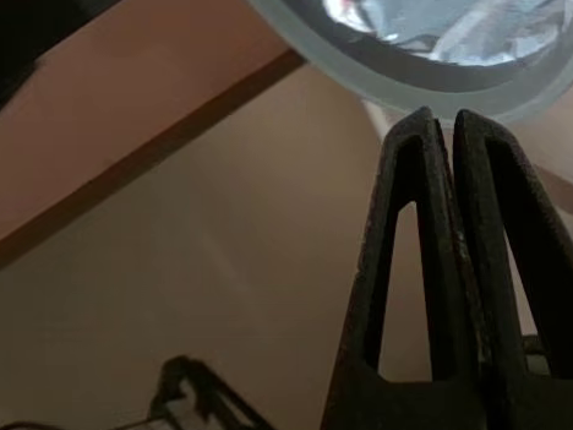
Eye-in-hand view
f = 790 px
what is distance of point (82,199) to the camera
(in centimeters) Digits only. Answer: 74
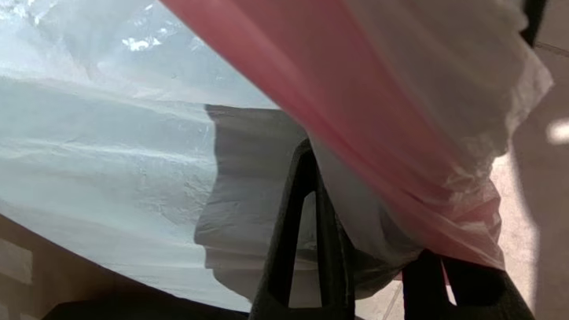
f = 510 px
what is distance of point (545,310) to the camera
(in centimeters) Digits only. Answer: 43
